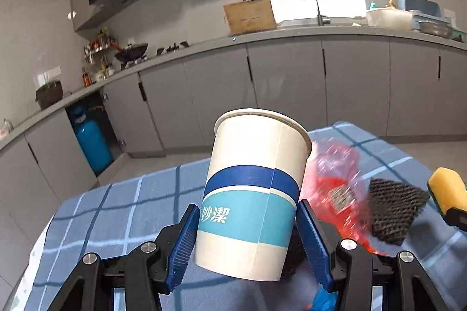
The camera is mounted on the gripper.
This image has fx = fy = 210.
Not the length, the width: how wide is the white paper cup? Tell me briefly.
Something like 4.9 cm.
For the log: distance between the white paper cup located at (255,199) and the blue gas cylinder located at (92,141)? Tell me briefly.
roughly 187.7 cm
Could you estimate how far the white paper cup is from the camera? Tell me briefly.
Maybe 9.5 cm.
